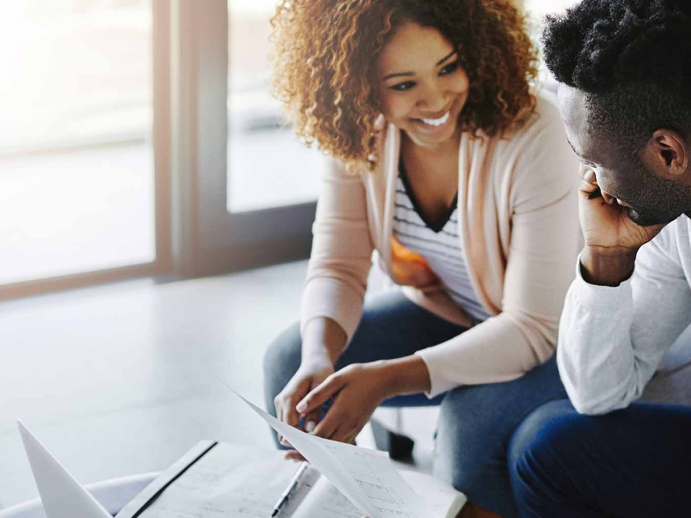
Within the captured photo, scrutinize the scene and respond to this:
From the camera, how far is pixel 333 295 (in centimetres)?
170

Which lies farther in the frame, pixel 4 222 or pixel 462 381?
pixel 4 222

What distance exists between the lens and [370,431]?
2215 millimetres

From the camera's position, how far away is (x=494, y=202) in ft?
5.24

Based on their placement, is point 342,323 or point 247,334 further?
point 247,334

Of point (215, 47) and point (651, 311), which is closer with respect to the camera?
point (651, 311)

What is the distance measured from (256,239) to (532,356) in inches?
65.5

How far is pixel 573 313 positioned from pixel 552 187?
0.80 feet

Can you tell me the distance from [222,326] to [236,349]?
133 millimetres

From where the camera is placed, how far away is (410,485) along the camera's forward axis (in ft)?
4.04

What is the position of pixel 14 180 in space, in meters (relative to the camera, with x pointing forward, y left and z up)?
(3.50, 1.00, 0.24)

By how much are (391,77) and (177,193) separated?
5.18 feet

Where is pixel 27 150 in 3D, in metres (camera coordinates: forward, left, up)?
(3.66, 1.00, 0.34)

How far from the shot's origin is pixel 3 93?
10.3 ft

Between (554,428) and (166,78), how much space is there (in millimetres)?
1810

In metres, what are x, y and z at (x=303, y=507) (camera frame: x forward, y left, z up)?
(1.21, 0.04, -0.26)

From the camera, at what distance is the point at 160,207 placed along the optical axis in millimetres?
3070

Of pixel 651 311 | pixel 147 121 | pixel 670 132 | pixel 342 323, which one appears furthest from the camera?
pixel 147 121

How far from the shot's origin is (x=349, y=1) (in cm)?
151

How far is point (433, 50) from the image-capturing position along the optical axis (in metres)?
1.52

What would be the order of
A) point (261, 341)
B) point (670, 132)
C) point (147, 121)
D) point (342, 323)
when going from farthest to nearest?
point (147, 121)
point (261, 341)
point (342, 323)
point (670, 132)

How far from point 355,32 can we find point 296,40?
14 centimetres

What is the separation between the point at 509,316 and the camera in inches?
62.2
